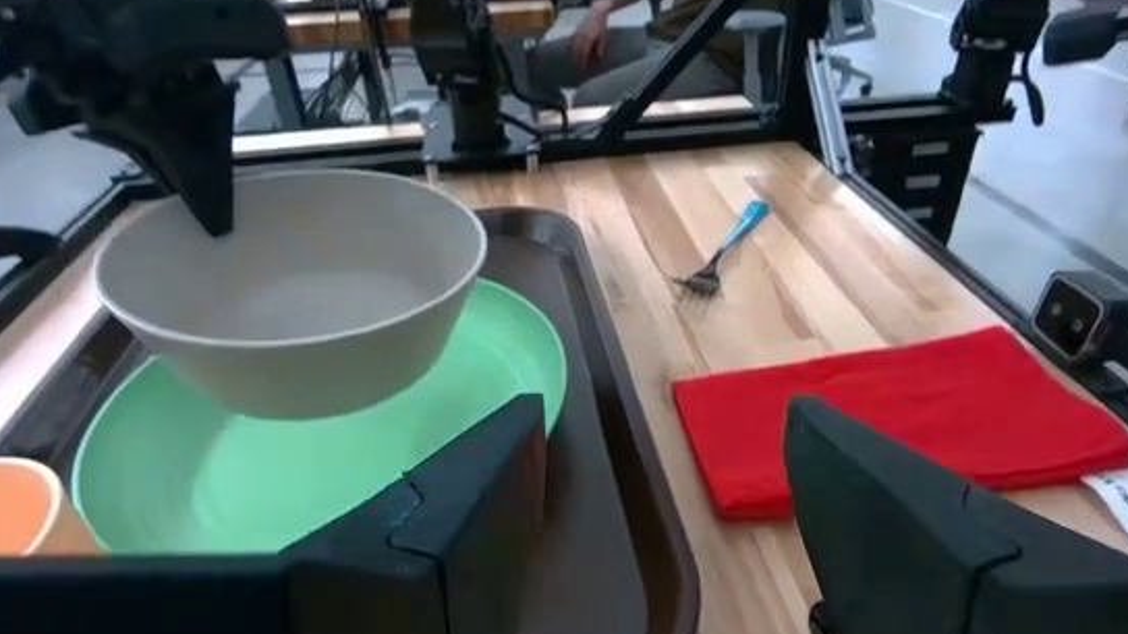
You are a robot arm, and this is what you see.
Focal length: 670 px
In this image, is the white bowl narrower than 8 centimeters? No
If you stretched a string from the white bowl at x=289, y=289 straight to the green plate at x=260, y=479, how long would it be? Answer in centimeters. 10.6
